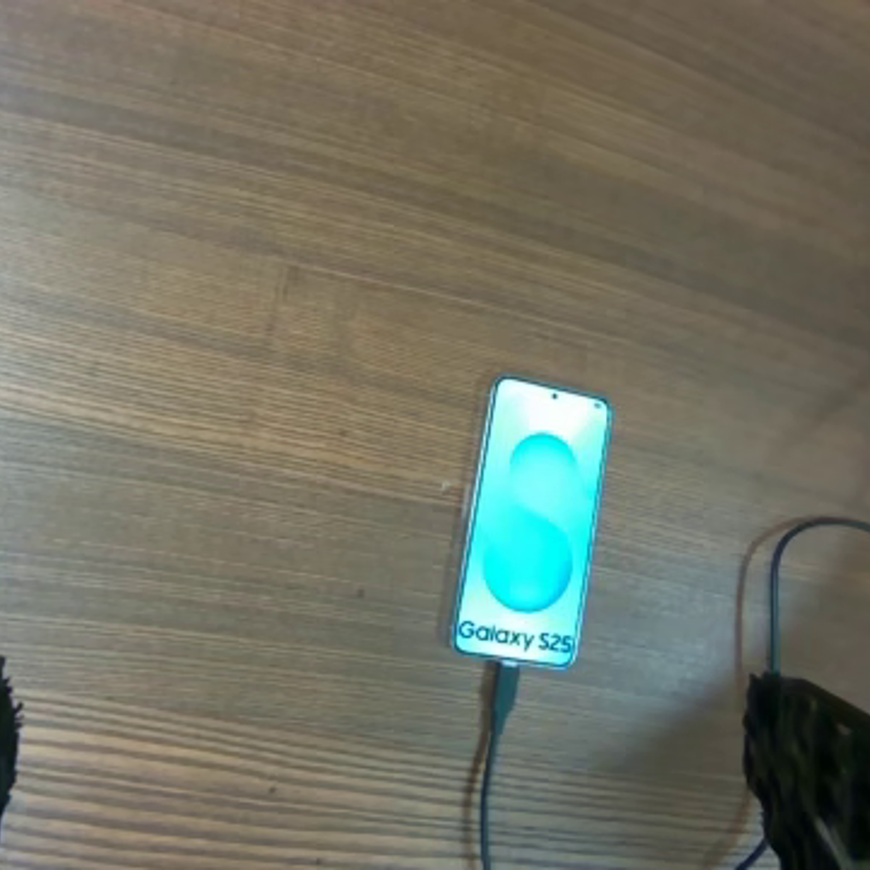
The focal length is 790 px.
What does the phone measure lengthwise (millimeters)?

A ruler laid along the phone would read about 145 mm.

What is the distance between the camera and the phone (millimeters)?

Relative to the camera, the phone sits at a depth of 416 mm.

